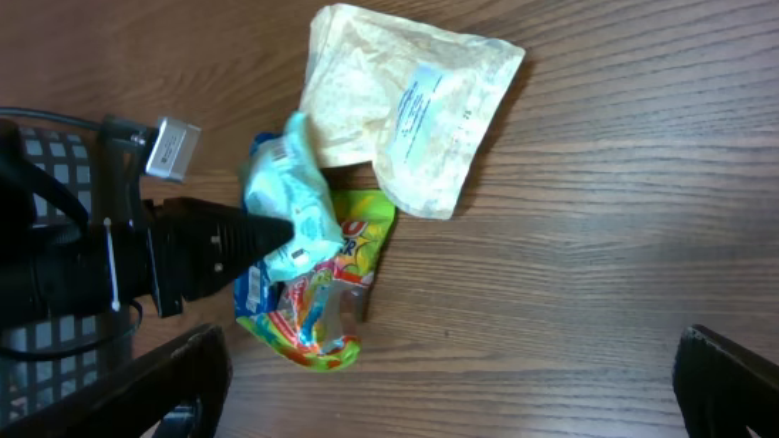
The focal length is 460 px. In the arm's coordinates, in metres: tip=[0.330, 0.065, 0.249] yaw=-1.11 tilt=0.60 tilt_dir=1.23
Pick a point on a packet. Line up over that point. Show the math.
Packet: at (407, 81)
Spot straight below the gripper: (609, 226)
Error right in the picture ≈ -0.145 m
Error up in the picture ≈ 0.108 m
Picture right, in the arm's axes = (cos(yaw), sin(yaw)) = (cos(-1.11), sin(-1.11)) = (0.445, -0.896)
Picture up, in the arm's axes = (-sin(yaw), cos(yaw)) = (0.896, 0.445)
Move = error right × picture right + error up × picture up = -0.145 × (0.445, -0.896) + 0.108 × (0.896, 0.445) = (0.032, 0.178) m
Goal = tip + move = (0.330, 0.065) + (0.032, 0.178) = (0.362, 0.243) m
Length of the move = √(0.032² + 0.178²) = 0.181 m
Lined up already (within 0.02 m)? 0.181 ≥ 0.02, so no
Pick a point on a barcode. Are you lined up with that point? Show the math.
Barcode: at (252, 302)
Spot straight below the gripper: (609, 226)
Error right in the picture ≈ -0.335 m
Error up in the picture ≈ -0.093 m
Picture right, in the arm's axes = (cos(yaw), sin(yaw)) = (cos(-1.11), sin(-1.11)) = (0.445, -0.896)
Picture up, in the arm's axes = (-sin(yaw), cos(yaw)) = (0.896, 0.445)
Move = error right × picture right + error up × picture up = -0.335 × (0.445, -0.896) + (-0.093) × (0.896, 0.445) = (-0.232, 0.259) m
Goal = tip + move = (0.330, 0.065) + (-0.232, 0.259) = (0.098, 0.324) m
Length of the move = √((-0.232)² + 0.259²) = 0.348 m
Lined up (within 0.02 m)? 0.348 ≥ 0.02, so no
